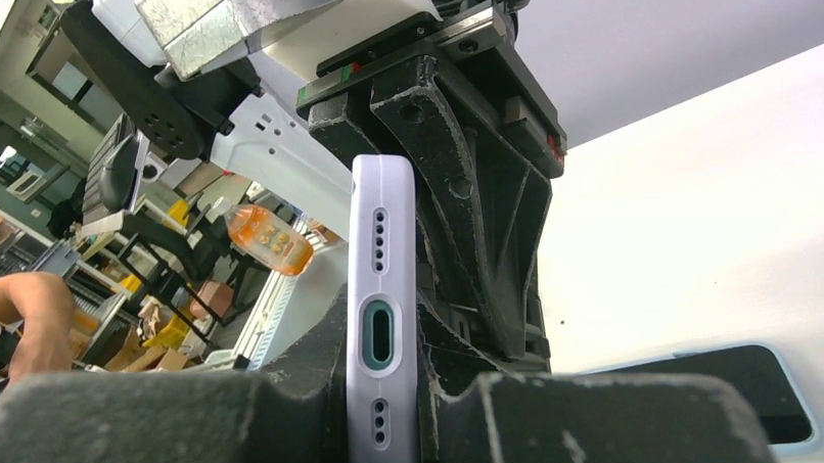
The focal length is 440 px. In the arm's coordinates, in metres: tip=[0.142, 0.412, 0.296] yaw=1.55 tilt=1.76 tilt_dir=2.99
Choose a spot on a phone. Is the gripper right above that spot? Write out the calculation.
Phone: pixel (382, 310)
Going straight down, the gripper lands: below the image
Error right in the image ~ 0.026 m
Error up in the image ~ -0.049 m, after correcting for the viewing angle (in raw pixels, the point is above the landing spot)
Image right, in the arm's axes = (cos(yaw), sin(yaw)) = (cos(1.55), sin(1.55)) = (0.021, 1.000)
Image up, in the arm's axes = (-sin(yaw), cos(yaw)) = (-1.000, 0.021)
Move = error right * image right + error up * image up = 0.026 * (0.021, 1.000) + (-0.049) * (-1.000, 0.021) = (0.050, 0.025) m
Target = tip + move = (0.142, 0.412) + (0.050, 0.025) = (0.192, 0.437) m
Length of the move = sqrt(0.050**2 + 0.025**2) = 0.056 m
Lined up (within 0.02 m)? 0.056 >= 0.02, so no
